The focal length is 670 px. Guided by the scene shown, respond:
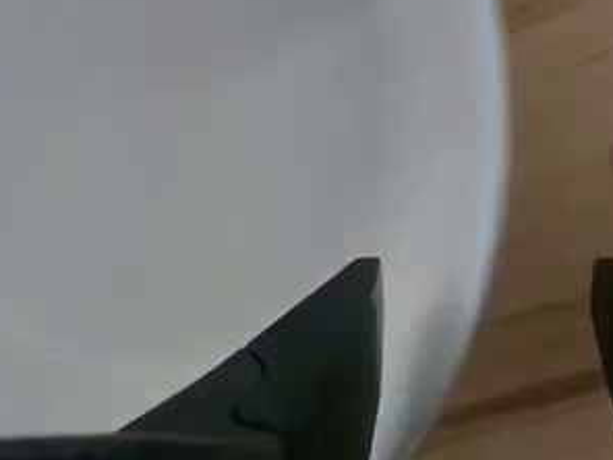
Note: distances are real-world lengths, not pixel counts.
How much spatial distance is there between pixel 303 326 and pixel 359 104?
0.066 meters

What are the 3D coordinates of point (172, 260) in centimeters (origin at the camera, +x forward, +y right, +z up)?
(15.7, -2.8, -0.6)

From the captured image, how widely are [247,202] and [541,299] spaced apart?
65mm

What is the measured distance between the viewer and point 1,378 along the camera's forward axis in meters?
0.174

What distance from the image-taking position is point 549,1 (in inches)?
4.87

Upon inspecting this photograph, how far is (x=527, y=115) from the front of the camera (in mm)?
130

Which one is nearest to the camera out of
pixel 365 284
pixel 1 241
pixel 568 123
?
pixel 365 284

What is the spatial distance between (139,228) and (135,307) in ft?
0.058

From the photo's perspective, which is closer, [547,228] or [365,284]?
[365,284]

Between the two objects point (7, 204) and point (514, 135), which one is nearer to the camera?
point (514, 135)

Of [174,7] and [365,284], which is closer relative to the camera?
[365,284]

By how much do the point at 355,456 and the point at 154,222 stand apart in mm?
85

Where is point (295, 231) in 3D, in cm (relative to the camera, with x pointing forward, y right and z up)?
(14.5, -0.2, 0.0)

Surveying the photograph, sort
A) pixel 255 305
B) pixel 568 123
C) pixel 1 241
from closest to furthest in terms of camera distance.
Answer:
pixel 568 123 → pixel 255 305 → pixel 1 241

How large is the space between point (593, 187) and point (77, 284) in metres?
0.116

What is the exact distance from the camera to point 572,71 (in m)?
0.125

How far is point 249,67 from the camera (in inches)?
5.61

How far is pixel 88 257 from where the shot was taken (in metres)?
0.165

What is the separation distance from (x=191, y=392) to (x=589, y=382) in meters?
0.101

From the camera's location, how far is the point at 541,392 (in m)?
0.142

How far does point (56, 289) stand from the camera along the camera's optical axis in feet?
0.553

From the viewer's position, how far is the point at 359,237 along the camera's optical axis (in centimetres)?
13.8

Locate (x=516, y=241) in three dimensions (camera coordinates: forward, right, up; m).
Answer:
(0.137, 0.044, -0.003)
